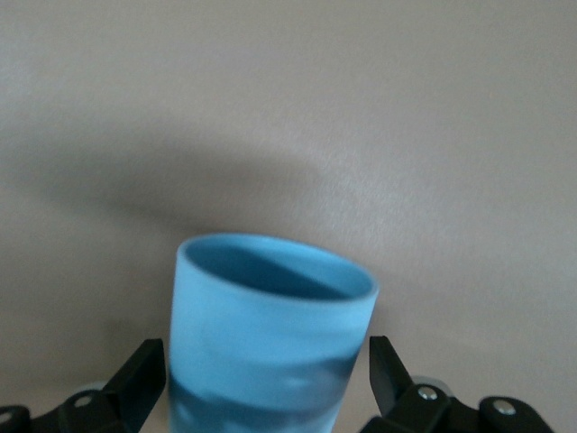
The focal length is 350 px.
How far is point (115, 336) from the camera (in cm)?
16.9
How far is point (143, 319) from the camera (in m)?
0.17
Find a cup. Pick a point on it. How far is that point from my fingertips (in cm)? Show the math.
Where the fingertips would meet: pixel (267, 345), depth: about 16.4 cm
Cup: pixel (271, 311), depth: about 10.6 cm
Forward = object depth - fingertip depth = 10.6 - 16.4 = -5.8 cm
Right of the fingertips: about 0.5 cm
Down from the fingertips: about -3.1 cm
Distance = sqrt(forward^2 + right^2 + down^2) = sqrt((-5.8)^2 + 0.5^2 + (-3.1)^2) = 6.6 cm
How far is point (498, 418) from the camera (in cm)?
9.2
